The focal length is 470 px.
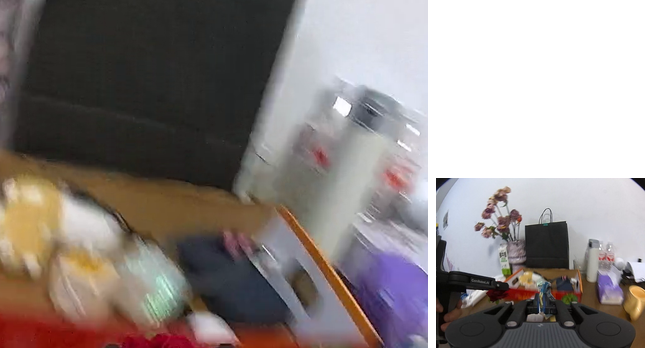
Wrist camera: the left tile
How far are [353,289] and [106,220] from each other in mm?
308

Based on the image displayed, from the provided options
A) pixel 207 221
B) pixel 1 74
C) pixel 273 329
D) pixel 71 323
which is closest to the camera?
pixel 71 323

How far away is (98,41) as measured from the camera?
0.437 m

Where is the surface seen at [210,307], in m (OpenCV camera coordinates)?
(-0.003, 0.116, 0.393)

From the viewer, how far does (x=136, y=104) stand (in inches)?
18.41

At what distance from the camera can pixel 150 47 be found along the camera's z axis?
0.450 m

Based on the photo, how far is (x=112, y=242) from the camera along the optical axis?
0.415 meters

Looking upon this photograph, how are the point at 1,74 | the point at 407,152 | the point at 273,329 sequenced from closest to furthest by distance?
the point at 273,329, the point at 1,74, the point at 407,152

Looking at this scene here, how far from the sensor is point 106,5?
427 mm

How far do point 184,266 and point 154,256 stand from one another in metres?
0.098

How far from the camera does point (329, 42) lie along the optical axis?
0.595 metres

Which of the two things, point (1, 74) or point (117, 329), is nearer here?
point (117, 329)

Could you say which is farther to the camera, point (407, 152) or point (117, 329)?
point (407, 152)

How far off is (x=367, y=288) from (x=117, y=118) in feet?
1.072

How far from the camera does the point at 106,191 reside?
0.454 meters

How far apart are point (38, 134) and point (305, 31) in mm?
356

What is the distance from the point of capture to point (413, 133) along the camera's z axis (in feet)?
2.113

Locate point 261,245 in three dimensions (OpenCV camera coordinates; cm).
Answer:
(5.4, 7.9, 52.0)

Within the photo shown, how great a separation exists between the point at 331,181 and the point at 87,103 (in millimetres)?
290

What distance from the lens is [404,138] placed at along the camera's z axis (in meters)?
0.648

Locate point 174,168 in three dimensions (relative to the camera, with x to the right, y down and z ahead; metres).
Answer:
(-0.042, -0.006, 0.496)

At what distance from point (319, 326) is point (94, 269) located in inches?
7.95

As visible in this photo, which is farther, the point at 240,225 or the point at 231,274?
the point at 240,225
